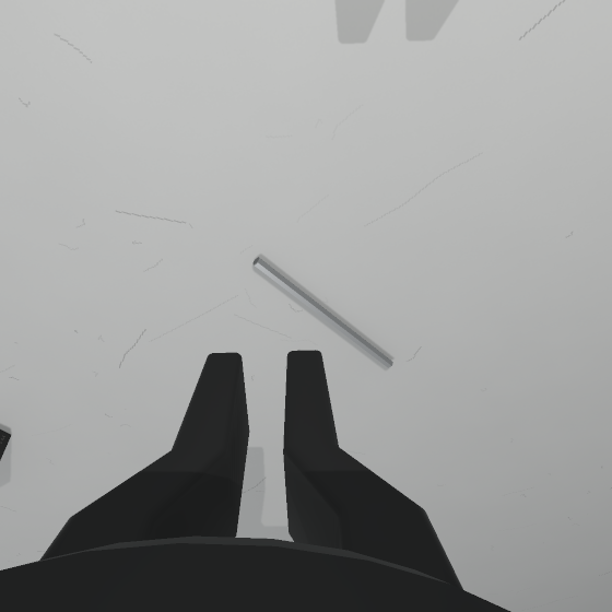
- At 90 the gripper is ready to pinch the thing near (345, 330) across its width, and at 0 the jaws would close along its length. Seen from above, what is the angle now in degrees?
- 48°
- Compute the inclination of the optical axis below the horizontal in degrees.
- 48°
